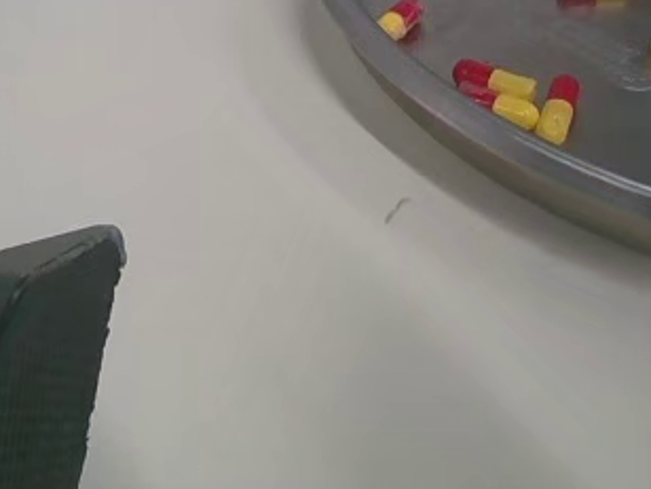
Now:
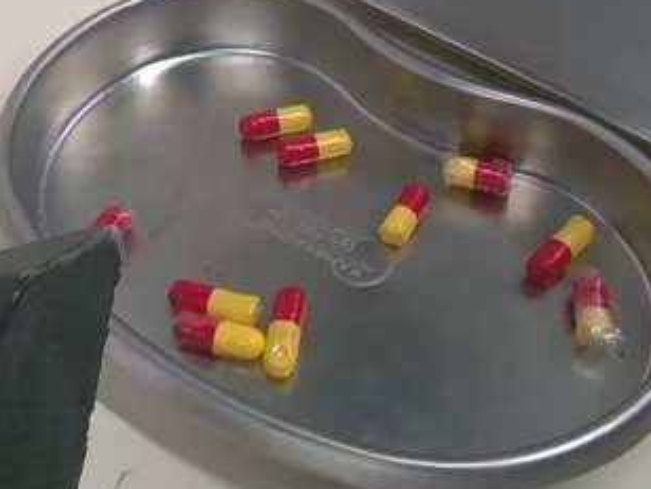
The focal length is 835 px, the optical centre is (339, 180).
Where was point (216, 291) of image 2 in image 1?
[497, 71]
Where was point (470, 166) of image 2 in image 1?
out of view
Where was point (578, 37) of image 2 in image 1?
out of view
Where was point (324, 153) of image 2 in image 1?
out of view
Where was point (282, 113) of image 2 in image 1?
out of view
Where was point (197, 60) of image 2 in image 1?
out of view
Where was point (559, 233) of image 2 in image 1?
out of view
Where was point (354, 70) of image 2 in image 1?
out of view
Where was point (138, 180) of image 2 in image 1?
out of view
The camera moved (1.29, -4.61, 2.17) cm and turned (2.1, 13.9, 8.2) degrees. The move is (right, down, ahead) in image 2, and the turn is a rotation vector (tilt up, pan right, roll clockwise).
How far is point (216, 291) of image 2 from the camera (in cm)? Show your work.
Same point in image 1: (497, 71)
Lens distortion: small
Corrected for the turn = (497, 71) rotated by (-2.1, -13.9, -8.2) degrees = (278, 97)
Shift in y = 97 - 291 = -194 px
Pixels from centre = 97 - 180 = -83 px
Depth = (focal length * move down - pixels from centre * move ahead) / shift = (835 * (-4.61) - (-83) * 2.17) / (-194) = (-3849.35 - (-180.11)) / (-194) = -3669.24 / (-194) = 18.9 cm
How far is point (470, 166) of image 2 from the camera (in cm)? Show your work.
Same point in image 1: out of view, so can't triangulate
Estimated depth ≈ 21.8 cm
